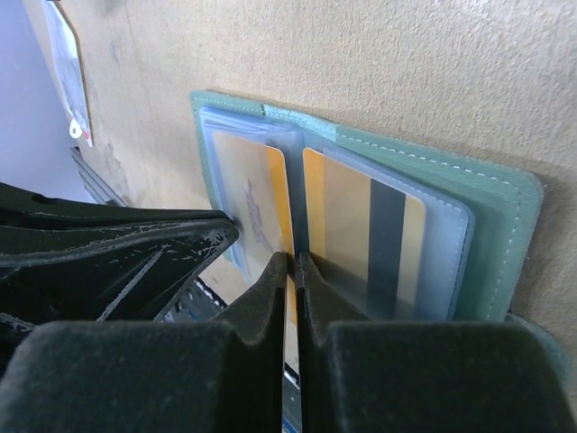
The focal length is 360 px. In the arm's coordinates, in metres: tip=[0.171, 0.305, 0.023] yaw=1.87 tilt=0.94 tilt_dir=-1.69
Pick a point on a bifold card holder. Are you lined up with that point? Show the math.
Bifold card holder: at (417, 230)
Spot straight below the gripper: (313, 247)
Error right in the picture ≈ 0.052 m
Error up in the picture ≈ 0.038 m
Picture right, in the arm's axes = (cos(yaw), sin(yaw)) = (cos(1.87), sin(1.87)) = (-0.295, 0.956)
Picture up, in the arm's axes = (-sin(yaw), cos(yaw)) = (-0.956, -0.295)
Move = error right · picture right + error up · picture up = 0.052 · (-0.295, 0.956) + 0.038 · (-0.956, -0.295) = (-0.052, 0.039) m
New position = tip + move = (0.171, 0.305) + (-0.052, 0.039) = (0.119, 0.344) m
Length of the move = √((-0.052)² + 0.039²) = 0.065 m
Lined up (within 0.02 m)? 0.065 ≥ 0.02, so no
